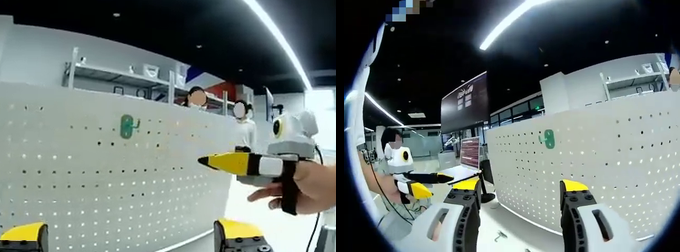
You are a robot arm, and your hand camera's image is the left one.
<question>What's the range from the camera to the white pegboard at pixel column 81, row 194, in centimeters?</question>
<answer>Approximately 29.7 cm.</answer>
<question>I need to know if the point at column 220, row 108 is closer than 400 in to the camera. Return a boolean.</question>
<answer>True</answer>
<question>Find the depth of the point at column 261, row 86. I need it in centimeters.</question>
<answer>Approximately 513.7 cm.</answer>
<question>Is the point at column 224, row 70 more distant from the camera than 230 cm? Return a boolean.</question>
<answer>True</answer>
